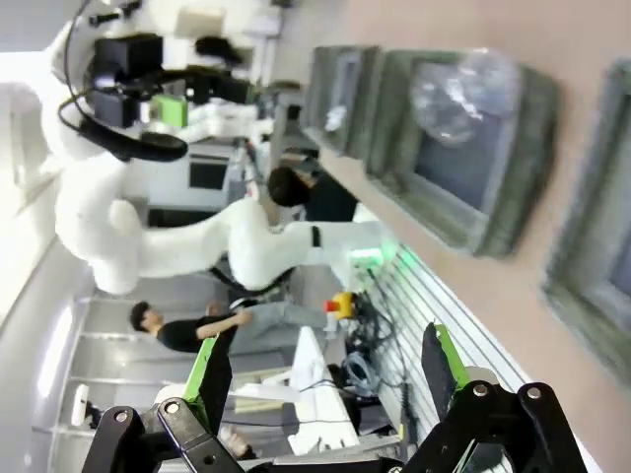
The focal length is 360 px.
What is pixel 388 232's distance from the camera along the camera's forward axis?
0.911 m

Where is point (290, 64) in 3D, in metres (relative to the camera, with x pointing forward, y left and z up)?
(4.133, 0.266, 2.237)

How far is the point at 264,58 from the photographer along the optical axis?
193.04 inches

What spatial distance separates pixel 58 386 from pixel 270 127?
2.795 meters

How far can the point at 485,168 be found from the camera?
0.418 metres

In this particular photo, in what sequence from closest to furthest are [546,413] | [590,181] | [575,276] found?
[546,413] → [590,181] → [575,276]

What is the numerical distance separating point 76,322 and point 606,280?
402.3 centimetres

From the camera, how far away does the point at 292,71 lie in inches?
157.83

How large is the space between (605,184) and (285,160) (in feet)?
7.325

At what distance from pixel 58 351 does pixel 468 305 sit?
3.437 m

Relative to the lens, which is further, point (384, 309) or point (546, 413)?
point (384, 309)

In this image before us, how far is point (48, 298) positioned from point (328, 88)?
3.039m

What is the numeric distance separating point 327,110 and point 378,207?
33.7 centimetres

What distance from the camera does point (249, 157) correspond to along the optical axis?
2.518 metres

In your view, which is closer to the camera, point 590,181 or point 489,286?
point 590,181

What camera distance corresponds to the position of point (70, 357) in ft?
9.046

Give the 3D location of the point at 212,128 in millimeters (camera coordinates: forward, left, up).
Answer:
(2065, 601, 700)

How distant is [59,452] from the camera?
1.962 meters

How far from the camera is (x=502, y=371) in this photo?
1.758 ft

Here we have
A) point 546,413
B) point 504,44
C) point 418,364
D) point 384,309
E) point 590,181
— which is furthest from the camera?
point 384,309

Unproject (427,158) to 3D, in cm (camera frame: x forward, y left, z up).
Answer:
(53.3, -18.0, 13.4)

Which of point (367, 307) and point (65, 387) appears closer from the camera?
point (367, 307)

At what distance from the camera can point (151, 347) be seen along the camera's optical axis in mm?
3308
